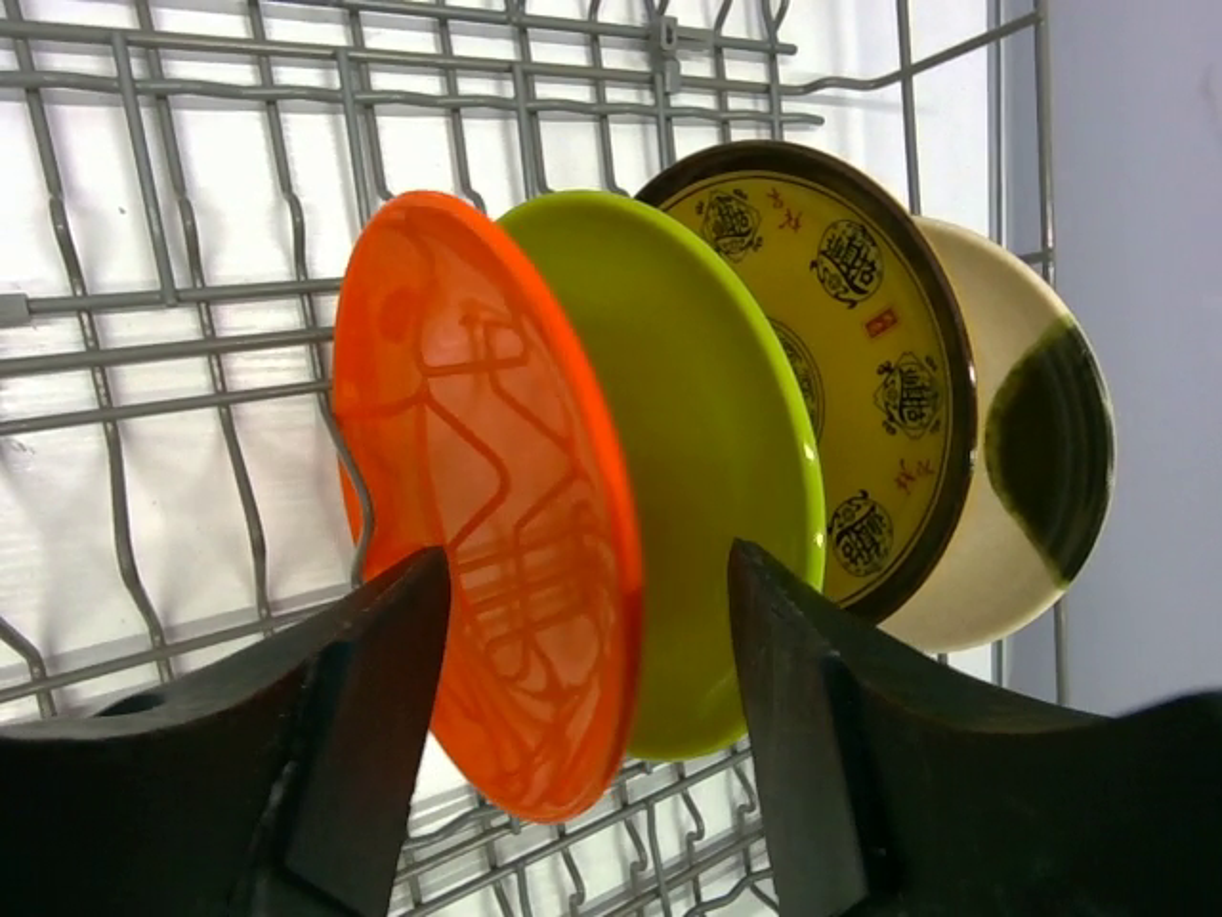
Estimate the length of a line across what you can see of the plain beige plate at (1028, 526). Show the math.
True size: about 11.6 cm
Edges: (989, 640), (1022, 263)
Apparent size = sqrt((1022 - 989)^2 + (640 - 263)^2) = 378 px
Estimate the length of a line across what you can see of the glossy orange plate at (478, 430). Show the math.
True size: about 13.9 cm
Edges: (437, 194), (548, 820)
Apparent size = sqrt((548 - 437)^2 + (820 - 194)^2) = 636 px
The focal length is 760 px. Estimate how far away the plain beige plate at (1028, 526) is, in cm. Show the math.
Distance from the camera = focal length * true size / apparent size = 760 * 11.6 / 378 = 23.3 cm
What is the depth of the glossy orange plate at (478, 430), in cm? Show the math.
Distance from the camera = focal length * true size / apparent size = 760 * 13.9 / 636 = 16.6 cm
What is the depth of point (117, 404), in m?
0.208
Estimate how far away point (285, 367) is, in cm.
22.9
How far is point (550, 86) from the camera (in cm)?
26.6
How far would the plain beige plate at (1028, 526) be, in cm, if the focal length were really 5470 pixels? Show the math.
Distance from the camera = focal length * true size / apparent size = 5470 * 11.6 / 378 = 167.9 cm
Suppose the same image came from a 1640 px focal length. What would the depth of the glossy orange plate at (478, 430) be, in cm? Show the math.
Distance from the camera = focal length * true size / apparent size = 1640 * 13.9 / 636 = 35.8 cm
